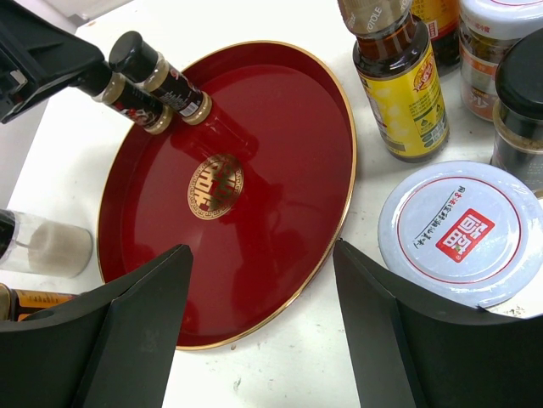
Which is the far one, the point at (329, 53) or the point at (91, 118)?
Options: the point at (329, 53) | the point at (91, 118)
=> the point at (91, 118)
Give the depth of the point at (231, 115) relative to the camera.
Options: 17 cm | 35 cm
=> 35 cm
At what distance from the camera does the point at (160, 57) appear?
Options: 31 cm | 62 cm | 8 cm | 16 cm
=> 31 cm
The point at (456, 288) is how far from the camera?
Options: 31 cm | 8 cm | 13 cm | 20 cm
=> 13 cm
